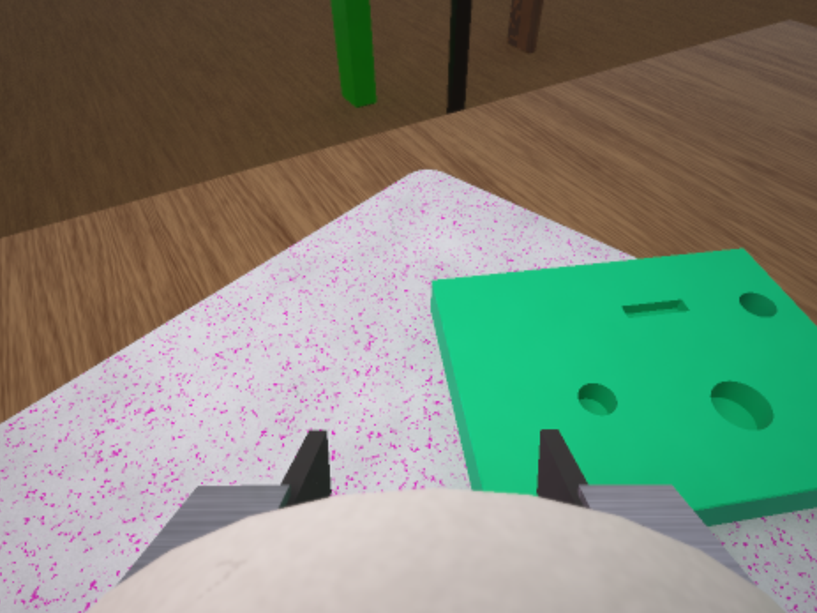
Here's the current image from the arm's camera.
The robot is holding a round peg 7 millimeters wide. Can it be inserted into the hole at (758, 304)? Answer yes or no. Yes.
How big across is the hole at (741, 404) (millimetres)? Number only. 19
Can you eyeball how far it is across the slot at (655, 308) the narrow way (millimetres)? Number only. 6
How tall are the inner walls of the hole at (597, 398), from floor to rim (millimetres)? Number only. 9
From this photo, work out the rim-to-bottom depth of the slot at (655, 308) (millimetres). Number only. 5
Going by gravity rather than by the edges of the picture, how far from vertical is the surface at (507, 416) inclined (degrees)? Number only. 90
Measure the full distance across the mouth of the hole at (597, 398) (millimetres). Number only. 13
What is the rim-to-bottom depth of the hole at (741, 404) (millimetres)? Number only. 10
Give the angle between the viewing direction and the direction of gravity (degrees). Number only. 45
